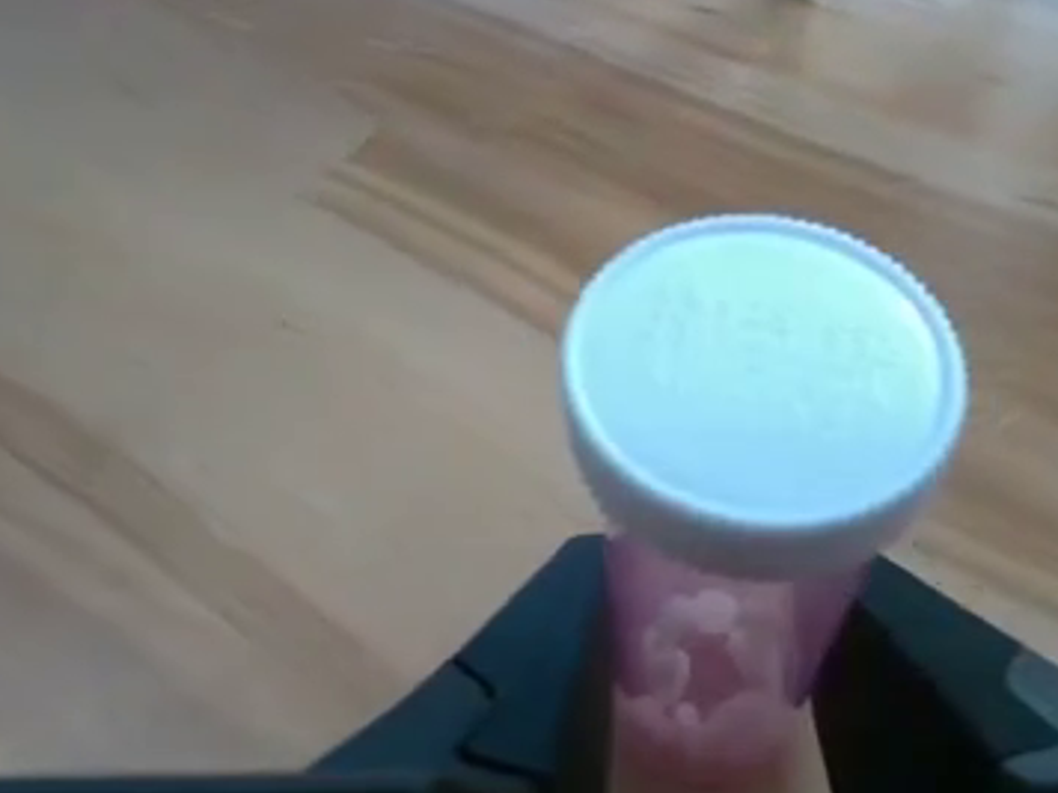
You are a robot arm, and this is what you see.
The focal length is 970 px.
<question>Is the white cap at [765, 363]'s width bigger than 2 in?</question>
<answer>No.</answer>
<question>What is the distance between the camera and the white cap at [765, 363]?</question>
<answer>About 2.5 in.</answer>
